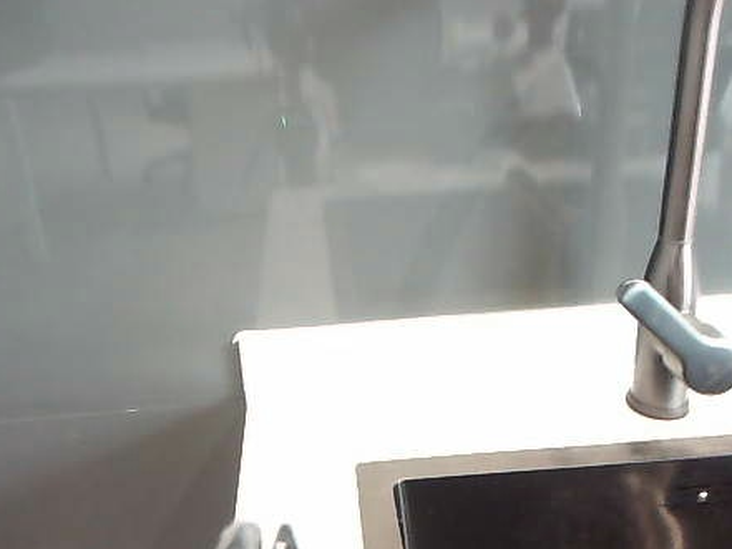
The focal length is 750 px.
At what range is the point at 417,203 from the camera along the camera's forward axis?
2.024 ft

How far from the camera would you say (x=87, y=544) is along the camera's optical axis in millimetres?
708

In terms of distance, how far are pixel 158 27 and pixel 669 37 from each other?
1.270 ft

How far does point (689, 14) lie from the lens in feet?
1.671

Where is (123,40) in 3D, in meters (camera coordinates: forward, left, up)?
(0.543, 0.178, 0.172)

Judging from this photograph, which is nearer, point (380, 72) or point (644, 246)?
point (380, 72)

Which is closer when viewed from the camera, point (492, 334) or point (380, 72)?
point (380, 72)

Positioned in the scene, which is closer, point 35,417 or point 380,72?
point 380,72

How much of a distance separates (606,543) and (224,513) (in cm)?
34.2

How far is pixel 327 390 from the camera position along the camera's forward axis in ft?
2.141

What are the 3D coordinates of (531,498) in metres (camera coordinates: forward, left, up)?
(0.544, -0.117, -0.158)

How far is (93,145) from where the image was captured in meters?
0.570

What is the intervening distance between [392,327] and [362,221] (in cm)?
10.2

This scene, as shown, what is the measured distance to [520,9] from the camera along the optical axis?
564 mm

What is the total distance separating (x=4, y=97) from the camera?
1.803 feet

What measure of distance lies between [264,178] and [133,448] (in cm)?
27.7

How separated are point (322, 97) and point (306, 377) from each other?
0.234 m

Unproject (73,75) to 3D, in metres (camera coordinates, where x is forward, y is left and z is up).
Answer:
(0.549, 0.217, 0.148)

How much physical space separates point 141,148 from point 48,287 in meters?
0.143

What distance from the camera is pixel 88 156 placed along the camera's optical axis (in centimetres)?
57.3

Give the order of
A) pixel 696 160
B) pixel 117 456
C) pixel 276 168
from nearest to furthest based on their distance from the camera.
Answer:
pixel 696 160
pixel 276 168
pixel 117 456

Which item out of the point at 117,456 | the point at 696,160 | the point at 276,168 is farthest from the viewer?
the point at 117,456

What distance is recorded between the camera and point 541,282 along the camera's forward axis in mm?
656
